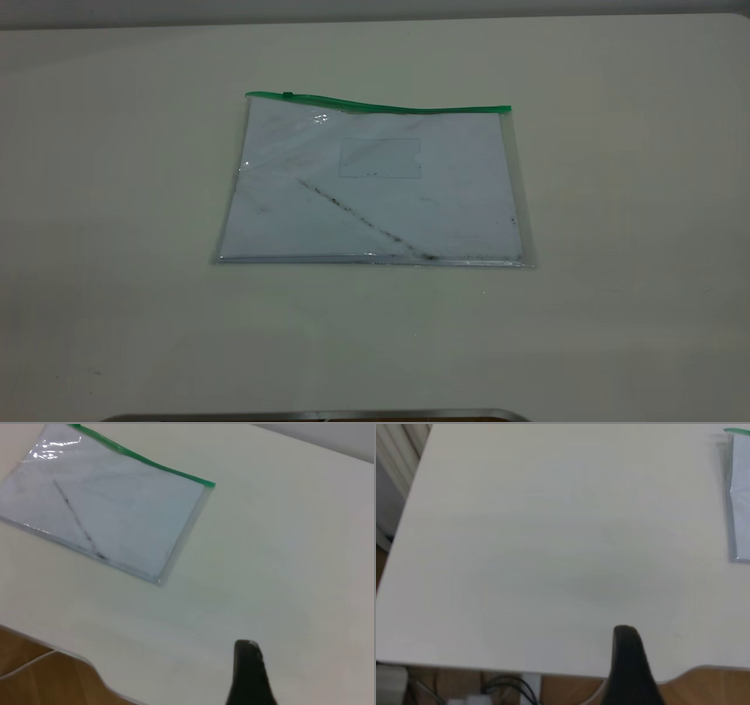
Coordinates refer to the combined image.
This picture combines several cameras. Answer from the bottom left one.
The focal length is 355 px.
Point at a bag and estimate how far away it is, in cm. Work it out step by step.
Pixel: (110, 511)
Edge pixels: (18, 462), (187, 537)
Apparent size = sqrt((187 - 18)**2 + (537 - 462)**2) = 185 px
Real size ~ 32.8 cm
Distance from the camera = focal length * real size / apparent size = 355 * 32.8 / 185 = 62.9 cm
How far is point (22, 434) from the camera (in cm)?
66.7
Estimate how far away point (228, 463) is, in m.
0.683
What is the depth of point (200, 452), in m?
0.690
